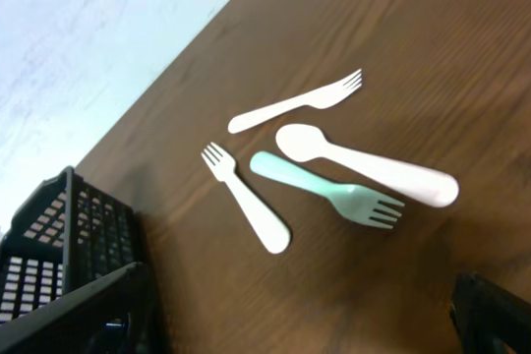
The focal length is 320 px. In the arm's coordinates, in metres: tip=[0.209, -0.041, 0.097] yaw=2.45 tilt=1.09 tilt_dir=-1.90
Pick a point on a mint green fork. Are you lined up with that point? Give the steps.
Mint green fork: at (355, 200)
Spot straight below the gripper: (415, 327)
Offset right in the picture: about -0.028 m
Offset up in the picture: about 0.085 m
Picture right, in the arm's axes = (cos(yaw), sin(yaw)) = (cos(2.45), sin(2.45)) = (-0.770, 0.638)
Picture up, in the arm's axes = (-sin(yaw), cos(yaw)) = (-0.638, -0.770)
Move = offset right * picture right + offset up * picture up = -0.028 * (-0.770, 0.638) + 0.085 * (-0.638, -0.770) = (-0.033, -0.083) m
Target = tip + move = (0.209, -0.041) + (-0.033, -0.083) = (0.176, -0.124) m
Length of the move = sqrt((-0.033)^2 + (-0.083)^2) = 0.089 m
Lined up (within 0.02 m)? 0.089 >= 0.02, so no
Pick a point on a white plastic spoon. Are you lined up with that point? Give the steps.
White plastic spoon: at (427, 185)
Spot straight below the gripper: (415, 327)
Offset right in the picture: about 0.022 m
Offset up in the picture: about 0.082 m
Picture right, in the arm's axes = (cos(yaw), sin(yaw)) = (cos(2.45), sin(2.45)) = (-0.770, 0.638)
Picture up, in the arm's axes = (-sin(yaw), cos(yaw)) = (-0.638, -0.770)
Move = offset right * picture right + offset up * picture up = 0.022 * (-0.770, 0.638) + 0.082 * (-0.638, -0.770) = (-0.069, -0.049) m
Target = tip + move = (0.209, -0.041) + (-0.069, -0.049) = (0.140, -0.090) m
Length of the move = sqrt((-0.069)^2 + (-0.049)^2) = 0.085 m
Lined up (within 0.02 m)? 0.085 >= 0.02, so no
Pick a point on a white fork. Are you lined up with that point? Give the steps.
White fork: at (328, 94)
Spot straight below the gripper: (415, 327)
Offset right in the picture: about -0.043 m
Offset up in the picture: about 0.197 m
Picture right, in the arm's axes = (cos(yaw), sin(yaw)) = (cos(2.45), sin(2.45)) = (-0.770, 0.638)
Picture up, in the arm's axes = (-sin(yaw), cos(yaw)) = (-0.638, -0.770)
Move = offset right * picture right + offset up * picture up = -0.043 * (-0.770, 0.638) + 0.197 * (-0.638, -0.770) = (-0.093, -0.179) m
Target = tip + move = (0.209, -0.041) + (-0.093, -0.179) = (0.116, -0.220) m
Length of the move = sqrt((-0.093)^2 + (-0.179)^2) = 0.202 m
Lined up (within 0.02 m)? 0.202 >= 0.02, so no
